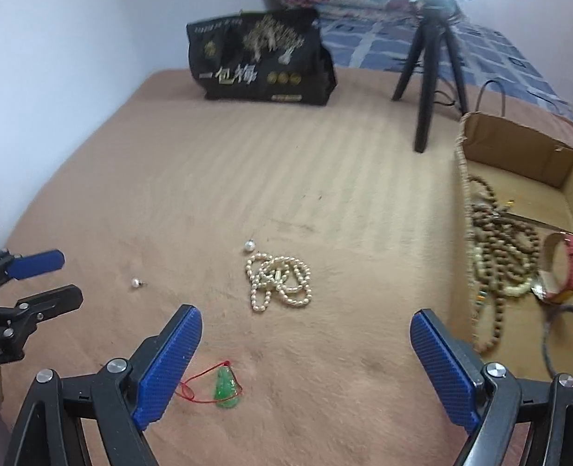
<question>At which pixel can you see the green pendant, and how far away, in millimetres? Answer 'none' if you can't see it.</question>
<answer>x=225, y=389, 176 millimetres</answer>
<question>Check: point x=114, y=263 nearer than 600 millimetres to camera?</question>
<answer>Yes.</answer>
